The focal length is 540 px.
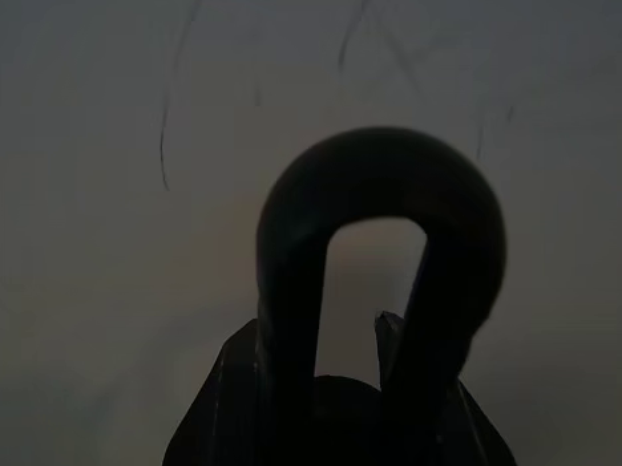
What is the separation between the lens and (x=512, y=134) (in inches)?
7.41

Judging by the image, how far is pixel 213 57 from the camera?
0.574 feet

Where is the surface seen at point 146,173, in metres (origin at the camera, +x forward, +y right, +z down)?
(0.188, -0.058, -0.021)

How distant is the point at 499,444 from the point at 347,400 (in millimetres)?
20

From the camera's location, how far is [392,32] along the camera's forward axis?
0.574 feet

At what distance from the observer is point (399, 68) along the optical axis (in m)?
0.179

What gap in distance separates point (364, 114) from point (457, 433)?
0.425 ft

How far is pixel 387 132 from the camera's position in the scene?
0.213 feet

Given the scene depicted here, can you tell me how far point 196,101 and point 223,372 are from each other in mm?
125

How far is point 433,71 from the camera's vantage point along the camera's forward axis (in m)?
0.180

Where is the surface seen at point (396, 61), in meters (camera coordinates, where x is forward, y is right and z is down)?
(0.178, 0.027, -0.055)

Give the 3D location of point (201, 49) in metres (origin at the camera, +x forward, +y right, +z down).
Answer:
(0.174, -0.035, -0.059)

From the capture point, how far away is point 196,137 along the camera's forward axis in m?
0.184

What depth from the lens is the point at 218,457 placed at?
0.064 metres

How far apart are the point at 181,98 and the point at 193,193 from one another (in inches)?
1.28

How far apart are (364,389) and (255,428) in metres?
0.017

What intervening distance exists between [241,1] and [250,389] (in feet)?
0.449

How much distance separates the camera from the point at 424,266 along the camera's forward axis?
6.2 centimetres
